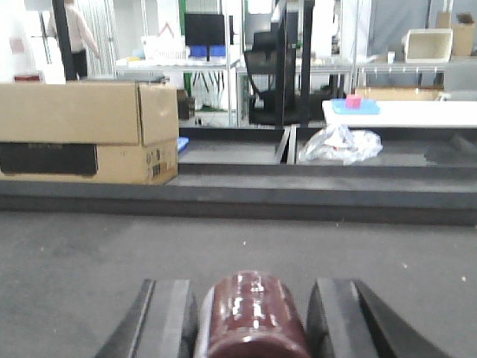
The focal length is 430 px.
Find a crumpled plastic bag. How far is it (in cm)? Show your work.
Location: (338, 143)
Edges: (306, 142), (381, 146)
Apparent size = √((381 - 306)² + (146 - 142)²) = 75 px
Real size ≈ 28.0 cm
Depth = focal length · real size / apparent size = 430 · 28.0 / 75 = 160.5 cm
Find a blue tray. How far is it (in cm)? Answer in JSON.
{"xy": [369, 107], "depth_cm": 214.1}
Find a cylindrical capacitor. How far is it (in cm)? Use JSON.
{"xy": [252, 341], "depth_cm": 8.5}
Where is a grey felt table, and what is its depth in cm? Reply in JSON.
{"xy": [79, 269], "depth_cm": 77.5}
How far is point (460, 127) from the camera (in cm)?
178.0
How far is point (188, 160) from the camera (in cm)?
158.2
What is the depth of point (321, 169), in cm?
113.8
